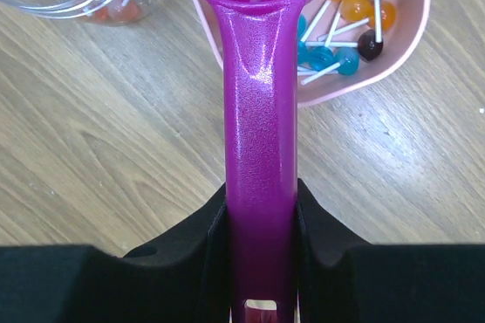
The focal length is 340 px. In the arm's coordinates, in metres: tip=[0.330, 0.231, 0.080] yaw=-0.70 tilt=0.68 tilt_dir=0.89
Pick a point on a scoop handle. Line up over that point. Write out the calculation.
Scoop handle: pixel (260, 46)
Spot straight below the gripper: (264, 186)
Offset right in the picture ≈ 0.003 m
Offset up in the picture ≈ 0.055 m
Picture right, in the arm's axes = (cos(yaw), sin(yaw)) = (cos(-0.70), sin(-0.70)) = (0.765, -0.644)
Picture up, in the arm's axes = (-sin(yaw), cos(yaw)) = (0.644, 0.765)
Move = offset right · picture right + offset up · picture up = 0.003 · (0.765, -0.644) + 0.055 · (0.644, 0.765) = (0.038, 0.040) m
New position = tip + move = (0.330, 0.231) + (0.038, 0.040) = (0.368, 0.271) m
Length of the move = √(0.038² + 0.040²) = 0.055 m
Lined up already (within 0.02 m)? 0.055 ≥ 0.02, so no
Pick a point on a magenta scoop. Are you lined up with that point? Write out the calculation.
Magenta scoop: pixel (257, 10)
Spot straight below the gripper: (264, 186)
Offset right in the picture ≈ 0.003 m
Offset up in the picture ≈ 0.065 m
Picture right, in the arm's axes = (cos(yaw), sin(yaw)) = (cos(-0.70), sin(-0.70)) = (0.765, -0.644)
Picture up, in the arm's axes = (-sin(yaw), cos(yaw)) = (0.644, 0.765)
Move = offset right · picture right + offset up · picture up = 0.003 · (0.765, -0.644) + 0.065 · (0.644, 0.765) = (0.044, 0.048) m
New position = tip + move = (0.330, 0.231) + (0.044, 0.048) = (0.374, 0.279) m
Length of the move = √(0.044² + 0.048²) = 0.065 m
Lined up (within 0.02 m)? 0.065 ≥ 0.02, so no
